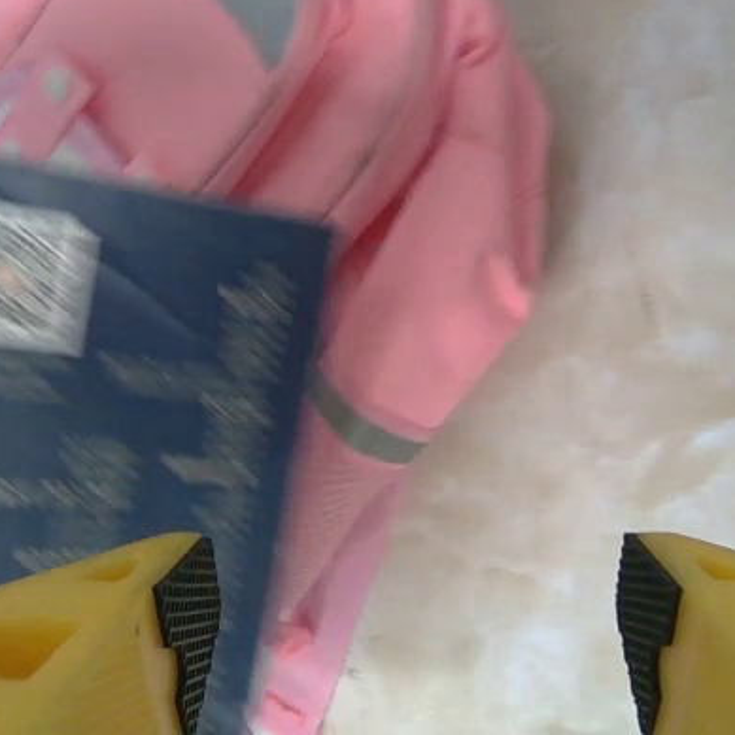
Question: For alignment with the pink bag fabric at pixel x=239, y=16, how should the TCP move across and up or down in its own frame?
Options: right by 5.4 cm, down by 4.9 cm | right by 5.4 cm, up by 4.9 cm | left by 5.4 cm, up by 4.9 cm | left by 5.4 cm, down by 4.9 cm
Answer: left by 5.4 cm, up by 4.9 cm

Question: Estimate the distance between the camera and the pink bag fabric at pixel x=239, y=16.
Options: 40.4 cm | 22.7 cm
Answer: 22.7 cm

